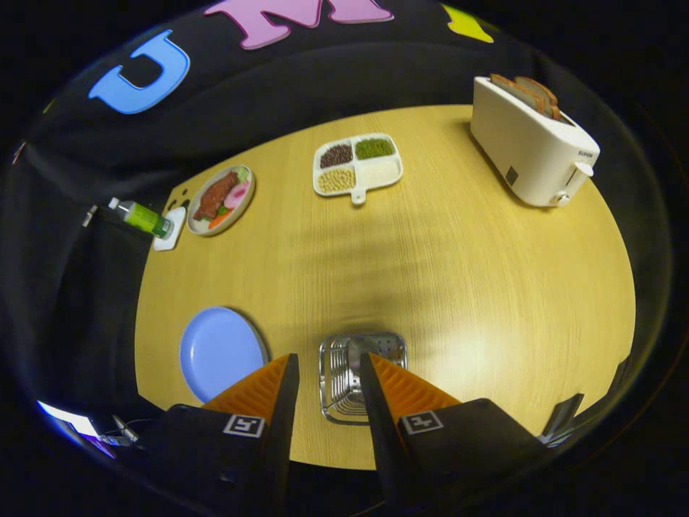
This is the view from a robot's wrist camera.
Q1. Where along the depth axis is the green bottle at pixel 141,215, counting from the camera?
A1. Judging by eye, the green bottle at pixel 141,215 is 43.2 cm from the camera.

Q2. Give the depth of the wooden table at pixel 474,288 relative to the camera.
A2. The z-distance from the camera to the wooden table at pixel 474,288 is 25.1 cm.

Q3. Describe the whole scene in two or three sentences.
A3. A wrist or gripper camera looks down on a light wooden table holding several kitchen items and foods, with a dark cloth behind it that has large colourful letters on it. There is an appliance with bread in it, a divided dish of beans and grains, a plate of food, a bottle, an empty plate and a metal basket. Two dark gripper fingers with orange parts reach in from the bottom edge.

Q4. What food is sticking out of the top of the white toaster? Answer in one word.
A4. Bread

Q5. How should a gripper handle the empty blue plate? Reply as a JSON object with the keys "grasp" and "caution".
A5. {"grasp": "pinch the rim from one side", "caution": "keep it level and lift slowly so it does not slip"}

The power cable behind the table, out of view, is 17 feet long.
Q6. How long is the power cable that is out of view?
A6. 17 feet

